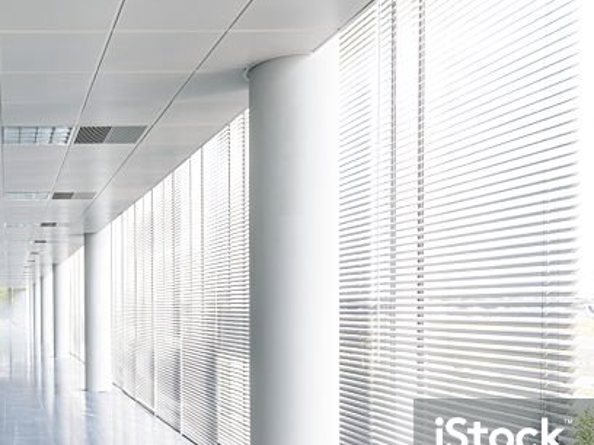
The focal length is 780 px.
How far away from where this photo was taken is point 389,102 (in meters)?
5.27

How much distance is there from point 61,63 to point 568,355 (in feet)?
13.0

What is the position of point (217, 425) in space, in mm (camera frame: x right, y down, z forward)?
(-965, 2474, 9290)

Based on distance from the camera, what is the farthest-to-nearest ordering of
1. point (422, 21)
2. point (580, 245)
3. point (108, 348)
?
point (108, 348) > point (422, 21) > point (580, 245)

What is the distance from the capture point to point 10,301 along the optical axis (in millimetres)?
57399

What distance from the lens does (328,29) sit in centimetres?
500

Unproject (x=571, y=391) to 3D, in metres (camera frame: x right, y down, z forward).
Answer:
(1.18, 0.73, 3.36)

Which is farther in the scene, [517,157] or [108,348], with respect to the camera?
[108,348]

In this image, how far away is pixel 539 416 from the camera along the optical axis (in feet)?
11.7

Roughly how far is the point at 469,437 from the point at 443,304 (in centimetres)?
75

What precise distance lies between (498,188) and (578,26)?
2.76ft

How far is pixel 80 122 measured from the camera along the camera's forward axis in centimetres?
739

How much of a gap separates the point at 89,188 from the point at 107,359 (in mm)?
6424

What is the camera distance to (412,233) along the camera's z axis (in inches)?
192

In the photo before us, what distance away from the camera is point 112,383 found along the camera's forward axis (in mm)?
17550

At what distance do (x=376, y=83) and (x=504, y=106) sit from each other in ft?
5.41

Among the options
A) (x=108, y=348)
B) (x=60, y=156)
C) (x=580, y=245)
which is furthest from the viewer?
(x=108, y=348)

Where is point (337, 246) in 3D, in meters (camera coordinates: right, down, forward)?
(0.27, 0.17, 5.31)

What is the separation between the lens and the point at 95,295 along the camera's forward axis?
16.6m

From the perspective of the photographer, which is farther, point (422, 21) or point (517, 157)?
point (422, 21)

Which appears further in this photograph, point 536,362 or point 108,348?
point 108,348

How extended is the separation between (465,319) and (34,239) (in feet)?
50.6

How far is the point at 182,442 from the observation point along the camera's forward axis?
10.4 meters
